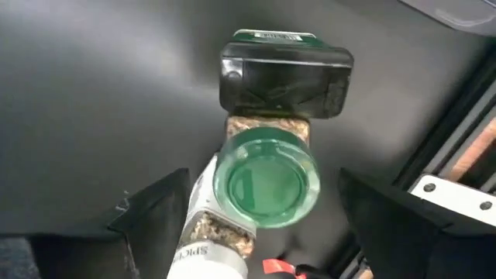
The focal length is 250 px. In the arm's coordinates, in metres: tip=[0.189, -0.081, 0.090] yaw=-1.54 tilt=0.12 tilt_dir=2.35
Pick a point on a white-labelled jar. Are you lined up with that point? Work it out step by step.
White-labelled jar: pixel (213, 244)
Spot straight below the gripper: (271, 180)
Error right in the image ≈ -0.030 m
Error up in the image ≈ -0.049 m
Image right, in the arm's axes = (cos(yaw), sin(yaw)) = (cos(-1.54), sin(-1.54)) = (0.031, -1.000)
Image up, in the arm's axes = (-sin(yaw), cos(yaw)) = (1.000, 0.031)
Move = error right · image right + error up · image up = -0.030 · (0.031, -1.000) + (-0.049) · (1.000, 0.031) = (-0.050, 0.028) m
New position = tip + move = (0.189, -0.081) + (-0.050, 0.028) = (0.139, -0.053) m
Length of the move = √((-0.050)² + 0.028²) = 0.057 m
Lined up (within 0.02 m)? 0.057 ≥ 0.02, so no
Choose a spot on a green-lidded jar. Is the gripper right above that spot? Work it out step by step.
Green-lidded jar: pixel (267, 180)
Spot straight below the gripper: (271, 180)
Error right in the image ≈ -0.001 m
Error up in the image ≈ 0.004 m
Image right, in the arm's axes = (cos(yaw), sin(yaw)) = (cos(-1.54), sin(-1.54)) = (0.031, -1.000)
Image up, in the arm's axes = (-sin(yaw), cos(yaw)) = (1.000, 0.031)
Move = error right · image right + error up · image up = -0.001 · (0.031, -1.000) + 0.004 · (1.000, 0.031) = (0.004, 0.001) m
New position = tip + move = (0.189, -0.081) + (0.004, 0.001) = (0.193, -0.080) m
Length of the move = √(0.004² + 0.001²) = 0.004 m
Lined up (within 0.02 m)? 0.004 < 0.02, so yes
